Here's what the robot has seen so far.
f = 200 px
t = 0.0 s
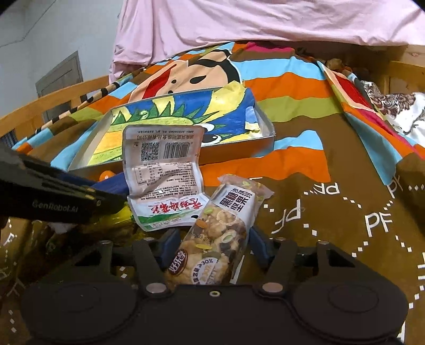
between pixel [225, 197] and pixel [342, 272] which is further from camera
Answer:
pixel [225, 197]
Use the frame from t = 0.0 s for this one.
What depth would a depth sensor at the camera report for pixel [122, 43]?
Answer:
approx. 26.4 in
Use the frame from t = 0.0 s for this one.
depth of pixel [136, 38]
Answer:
approx. 26.5 in
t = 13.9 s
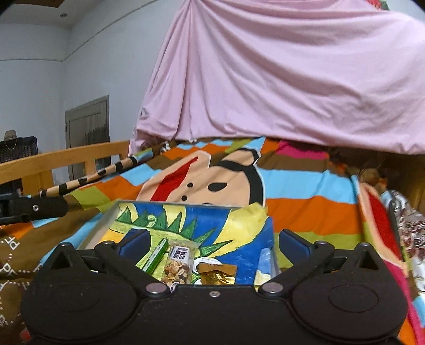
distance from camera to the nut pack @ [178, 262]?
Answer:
approx. 11.4 in
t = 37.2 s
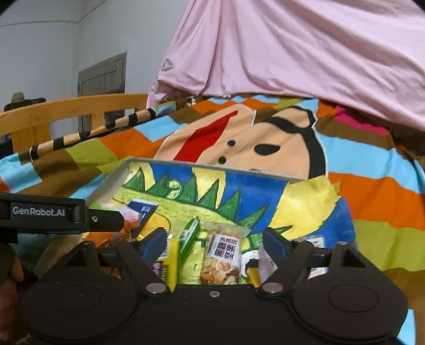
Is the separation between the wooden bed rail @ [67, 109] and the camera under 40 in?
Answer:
yes
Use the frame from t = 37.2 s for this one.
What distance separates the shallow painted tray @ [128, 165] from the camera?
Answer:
approx. 12.7 in
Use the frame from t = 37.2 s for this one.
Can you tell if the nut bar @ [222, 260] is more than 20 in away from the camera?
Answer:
no
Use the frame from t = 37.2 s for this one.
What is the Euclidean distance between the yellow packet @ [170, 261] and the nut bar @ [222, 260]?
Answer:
approx. 1.9 in
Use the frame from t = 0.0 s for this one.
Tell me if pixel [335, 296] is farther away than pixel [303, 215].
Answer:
no
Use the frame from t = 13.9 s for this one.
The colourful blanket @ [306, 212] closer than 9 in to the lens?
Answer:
no
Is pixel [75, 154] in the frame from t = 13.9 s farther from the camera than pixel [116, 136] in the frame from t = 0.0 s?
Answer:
yes
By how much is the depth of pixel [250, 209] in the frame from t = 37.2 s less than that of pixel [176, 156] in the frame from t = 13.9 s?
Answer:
13.6 in
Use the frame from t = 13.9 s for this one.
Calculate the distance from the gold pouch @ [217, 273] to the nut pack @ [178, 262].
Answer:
approx. 2.5 in
